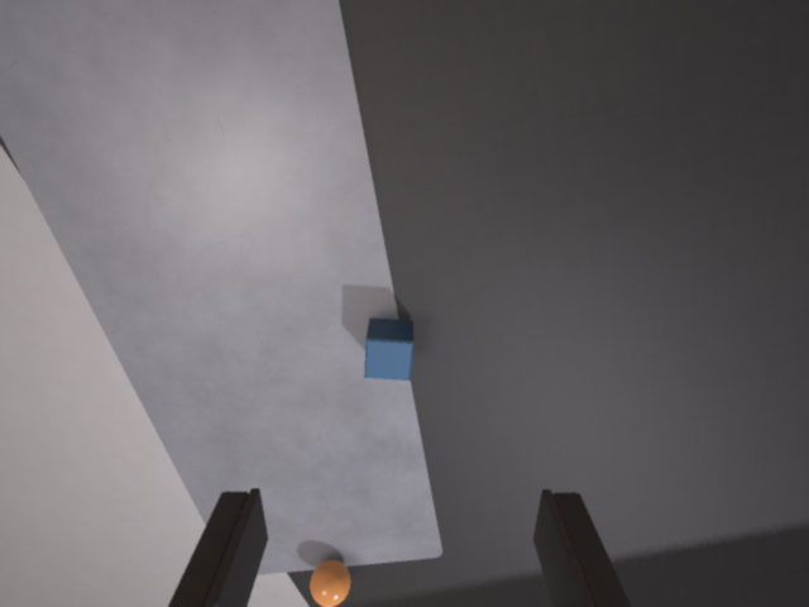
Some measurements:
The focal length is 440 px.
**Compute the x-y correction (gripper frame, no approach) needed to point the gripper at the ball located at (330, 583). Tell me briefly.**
The move is 0.076 m left and 0.354 m down.

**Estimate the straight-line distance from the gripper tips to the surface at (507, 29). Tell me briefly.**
0.281 m away.

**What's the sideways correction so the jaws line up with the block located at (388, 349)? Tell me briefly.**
Around 0.010 m left.

